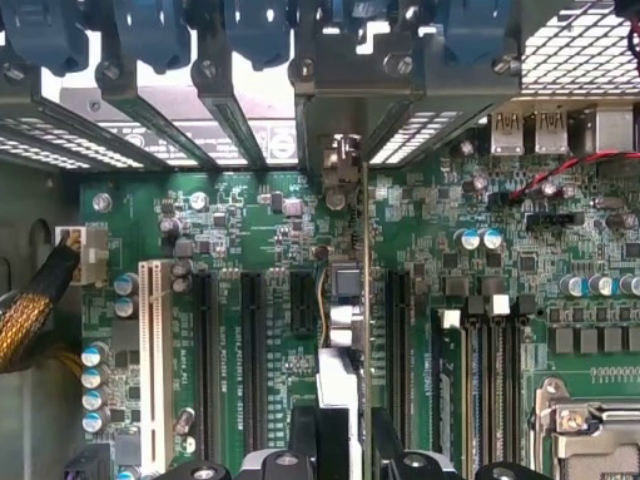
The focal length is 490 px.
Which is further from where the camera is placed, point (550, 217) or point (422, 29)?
point (550, 217)

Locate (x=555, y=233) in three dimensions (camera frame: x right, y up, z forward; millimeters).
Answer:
(102, 3, 217)

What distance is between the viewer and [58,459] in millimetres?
199

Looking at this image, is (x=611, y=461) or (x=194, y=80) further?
(x=611, y=461)

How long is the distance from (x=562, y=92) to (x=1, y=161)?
0.197 m

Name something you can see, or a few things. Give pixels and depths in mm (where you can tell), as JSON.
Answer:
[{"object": "motherboard", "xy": [242, 221], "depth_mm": 212}, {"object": "gpu", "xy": [343, 310]}]

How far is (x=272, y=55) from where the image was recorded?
9.6 cm

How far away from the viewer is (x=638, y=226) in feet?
0.714

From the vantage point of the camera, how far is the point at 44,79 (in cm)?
10.2

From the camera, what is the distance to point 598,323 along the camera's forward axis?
0.709ft

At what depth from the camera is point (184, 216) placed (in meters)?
0.211

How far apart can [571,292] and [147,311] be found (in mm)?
179

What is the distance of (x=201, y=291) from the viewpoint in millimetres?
209

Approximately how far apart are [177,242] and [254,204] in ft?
0.122

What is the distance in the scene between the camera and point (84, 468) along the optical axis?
19.1cm

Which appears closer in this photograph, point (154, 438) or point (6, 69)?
point (6, 69)

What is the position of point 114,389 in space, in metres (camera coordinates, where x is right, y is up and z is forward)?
(-0.088, -0.064, 0.208)

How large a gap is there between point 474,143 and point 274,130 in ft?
0.275
